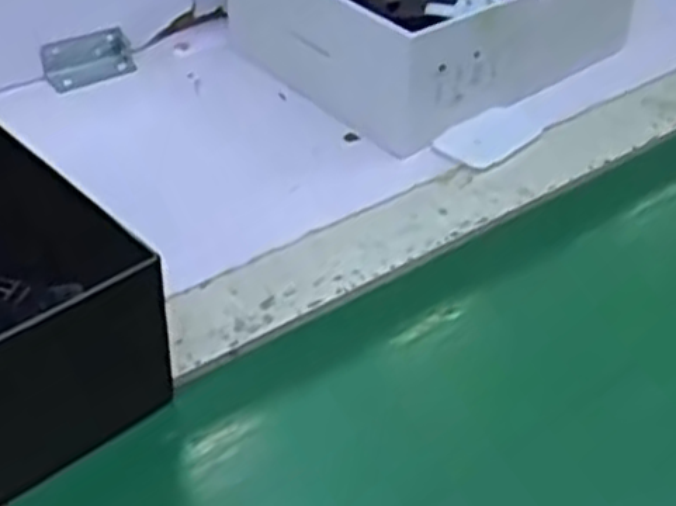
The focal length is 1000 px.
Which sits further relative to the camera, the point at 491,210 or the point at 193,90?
the point at 193,90

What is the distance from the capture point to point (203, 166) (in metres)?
0.63

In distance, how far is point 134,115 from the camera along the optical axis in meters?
0.66

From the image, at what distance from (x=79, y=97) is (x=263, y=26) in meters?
0.13

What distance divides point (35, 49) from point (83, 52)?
0.106ft

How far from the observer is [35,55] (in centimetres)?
69.6

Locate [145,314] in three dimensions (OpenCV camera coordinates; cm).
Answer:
(-8.4, 2.7, 44.2)

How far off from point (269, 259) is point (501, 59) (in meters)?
0.22

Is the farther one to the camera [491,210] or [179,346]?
[491,210]

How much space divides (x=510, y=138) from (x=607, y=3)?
5.63 inches

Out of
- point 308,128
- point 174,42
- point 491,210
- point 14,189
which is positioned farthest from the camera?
point 174,42

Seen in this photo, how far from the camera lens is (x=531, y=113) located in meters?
0.67

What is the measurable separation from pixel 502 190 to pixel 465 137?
0.06 meters

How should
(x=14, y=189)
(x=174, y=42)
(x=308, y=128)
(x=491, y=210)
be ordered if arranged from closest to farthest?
(x=14, y=189) → (x=491, y=210) → (x=308, y=128) → (x=174, y=42)

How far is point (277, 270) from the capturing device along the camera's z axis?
1.797 feet

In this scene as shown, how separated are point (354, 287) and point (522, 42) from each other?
0.23m

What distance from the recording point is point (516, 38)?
65.0 centimetres

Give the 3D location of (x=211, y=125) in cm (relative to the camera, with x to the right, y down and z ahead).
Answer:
(-8.4, -8.4, 66.5)

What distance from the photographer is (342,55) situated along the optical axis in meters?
0.64

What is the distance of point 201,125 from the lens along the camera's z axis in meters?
0.66

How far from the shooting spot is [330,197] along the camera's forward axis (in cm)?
60.5

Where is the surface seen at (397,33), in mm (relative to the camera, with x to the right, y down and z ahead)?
(35, -131, 590)

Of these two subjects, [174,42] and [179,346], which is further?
[174,42]
